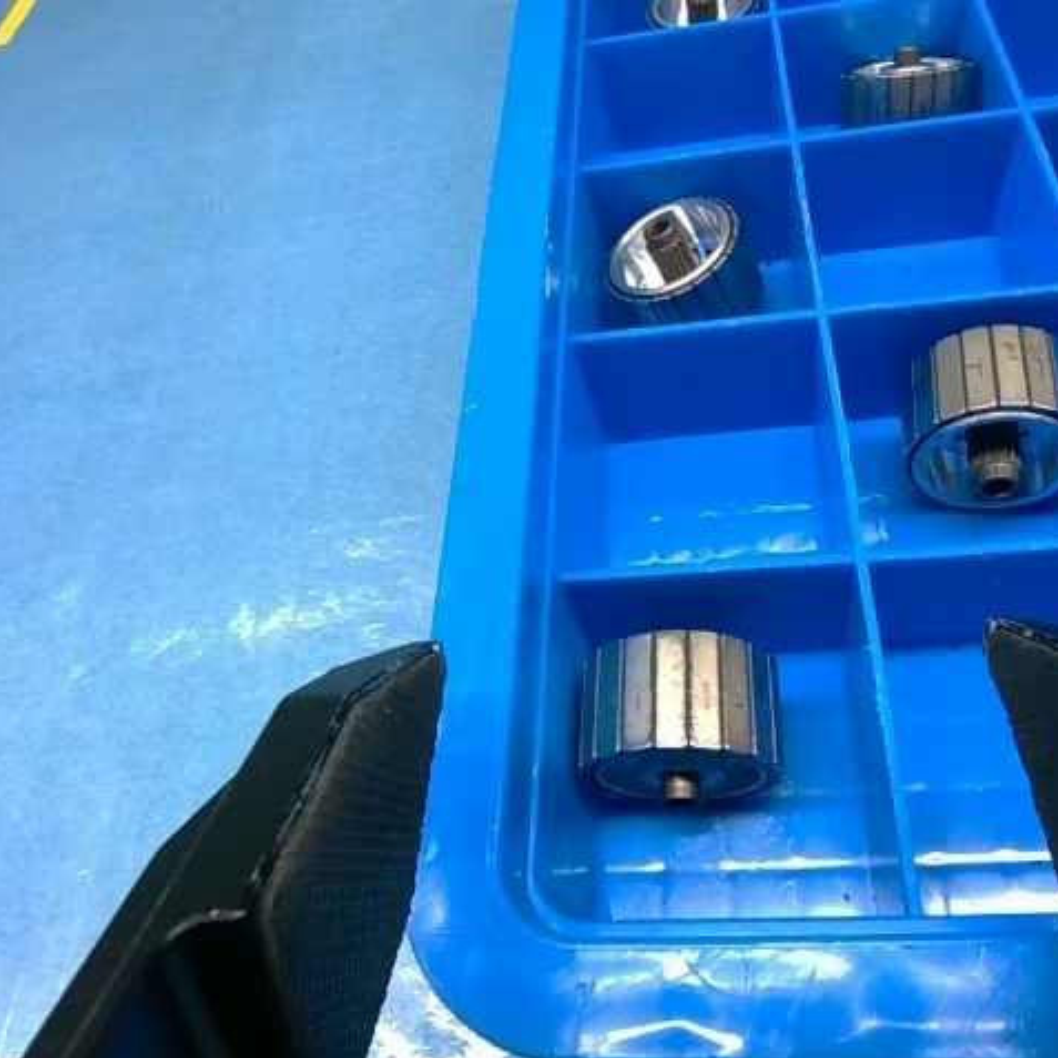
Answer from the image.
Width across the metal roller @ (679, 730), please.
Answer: It measures about 3.1 centimetres.
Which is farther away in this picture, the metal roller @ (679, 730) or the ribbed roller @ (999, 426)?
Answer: Looks like the ribbed roller.
